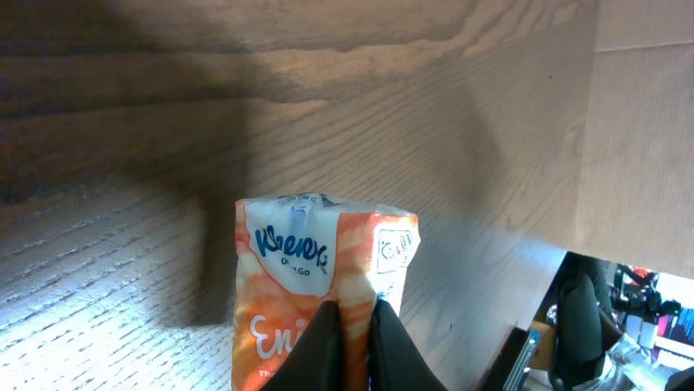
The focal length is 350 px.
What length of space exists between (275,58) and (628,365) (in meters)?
1.698

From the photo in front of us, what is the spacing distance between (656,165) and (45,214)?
30.36 inches

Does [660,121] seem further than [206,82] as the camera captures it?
Yes

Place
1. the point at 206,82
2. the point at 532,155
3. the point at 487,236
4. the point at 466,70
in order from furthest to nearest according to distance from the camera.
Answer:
1. the point at 532,155
2. the point at 487,236
3. the point at 466,70
4. the point at 206,82

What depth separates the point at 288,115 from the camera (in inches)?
5.72

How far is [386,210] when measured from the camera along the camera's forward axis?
0.300 ft

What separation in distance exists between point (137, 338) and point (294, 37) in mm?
123

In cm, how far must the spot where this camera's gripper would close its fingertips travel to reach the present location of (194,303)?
6.5

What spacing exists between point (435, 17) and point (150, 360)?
225 mm

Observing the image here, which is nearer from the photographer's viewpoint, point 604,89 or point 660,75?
point 660,75

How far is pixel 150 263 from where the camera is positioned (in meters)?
0.114

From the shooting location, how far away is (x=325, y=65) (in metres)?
0.155

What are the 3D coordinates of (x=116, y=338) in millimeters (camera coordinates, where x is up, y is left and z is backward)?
(-45, 74, -110)

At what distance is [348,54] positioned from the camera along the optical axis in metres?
0.165

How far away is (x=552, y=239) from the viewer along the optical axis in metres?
0.577

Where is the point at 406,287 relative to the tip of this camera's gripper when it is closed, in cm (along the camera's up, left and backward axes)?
(-2.9, -3.9, -14.6)

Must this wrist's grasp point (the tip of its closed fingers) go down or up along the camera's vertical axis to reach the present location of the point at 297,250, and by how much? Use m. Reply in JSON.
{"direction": "up", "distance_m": 0.019}

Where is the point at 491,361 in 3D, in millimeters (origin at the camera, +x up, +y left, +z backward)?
(-204, -175, -433)

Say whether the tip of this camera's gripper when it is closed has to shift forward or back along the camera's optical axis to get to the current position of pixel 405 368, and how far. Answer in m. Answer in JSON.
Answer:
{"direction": "back", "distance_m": 0.035}

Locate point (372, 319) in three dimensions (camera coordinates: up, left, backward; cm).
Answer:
(-2.8, -0.5, -8.1)

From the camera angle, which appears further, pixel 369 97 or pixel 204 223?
pixel 369 97

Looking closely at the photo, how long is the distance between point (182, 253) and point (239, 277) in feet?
0.079

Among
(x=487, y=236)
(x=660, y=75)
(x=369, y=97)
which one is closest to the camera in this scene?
(x=369, y=97)

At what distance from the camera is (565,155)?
54.7 centimetres

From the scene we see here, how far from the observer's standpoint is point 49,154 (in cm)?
9.0

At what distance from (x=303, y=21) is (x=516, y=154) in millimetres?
302

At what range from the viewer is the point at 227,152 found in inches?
5.01
